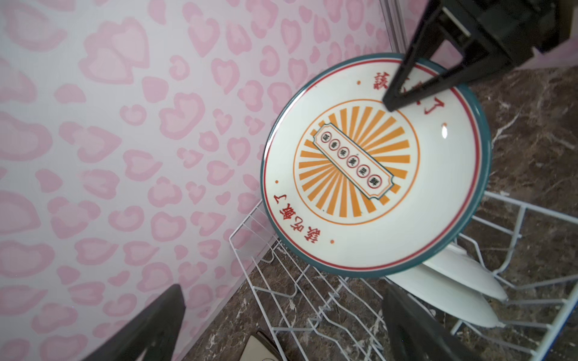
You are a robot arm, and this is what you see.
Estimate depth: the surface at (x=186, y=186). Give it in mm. 454 millimetres.
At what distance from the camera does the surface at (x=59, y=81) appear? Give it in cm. 32.1 centimetres.
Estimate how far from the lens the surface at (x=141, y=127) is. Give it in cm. 38.7 centimetres.
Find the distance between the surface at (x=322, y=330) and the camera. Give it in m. 0.375 metres.
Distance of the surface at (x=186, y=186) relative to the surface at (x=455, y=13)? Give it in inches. 18.7 inches.
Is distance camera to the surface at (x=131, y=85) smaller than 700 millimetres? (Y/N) Y.
